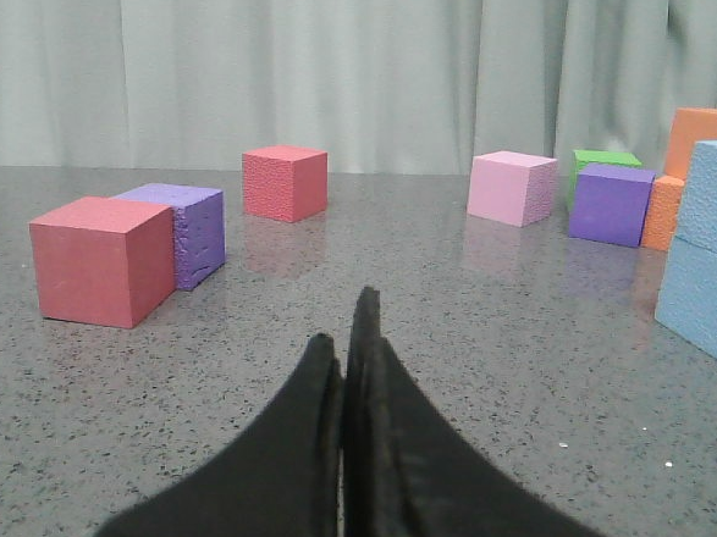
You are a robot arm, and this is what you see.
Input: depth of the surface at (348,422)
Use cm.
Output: Maybe 10.4 centimeters.
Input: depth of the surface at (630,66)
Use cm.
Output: Maybe 76.6 centimeters.
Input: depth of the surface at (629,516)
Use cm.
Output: Maybe 23.5 centimeters.
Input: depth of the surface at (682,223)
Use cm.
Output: Maybe 36.6 centimeters.
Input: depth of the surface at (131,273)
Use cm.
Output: Maybe 35.1 centimeters.
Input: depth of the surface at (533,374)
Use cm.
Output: Maybe 33.0 centimeters.
